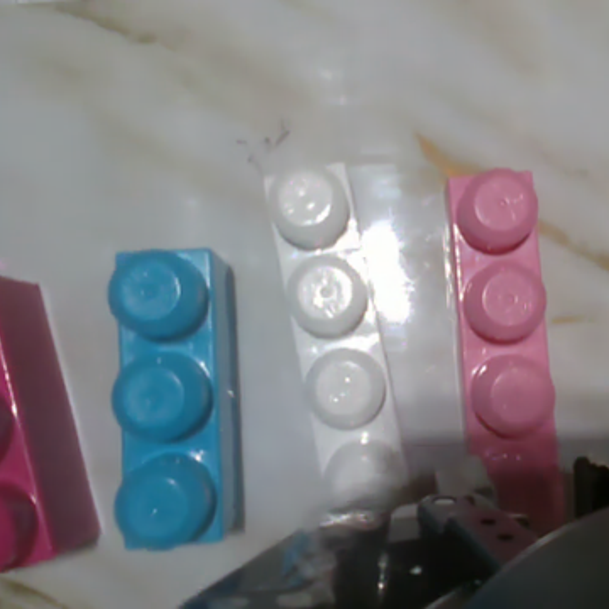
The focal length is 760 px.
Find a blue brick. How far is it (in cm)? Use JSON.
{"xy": [171, 286], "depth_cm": 23.5}
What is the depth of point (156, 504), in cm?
22.8
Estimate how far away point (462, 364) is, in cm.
27.4
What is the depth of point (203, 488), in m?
0.236
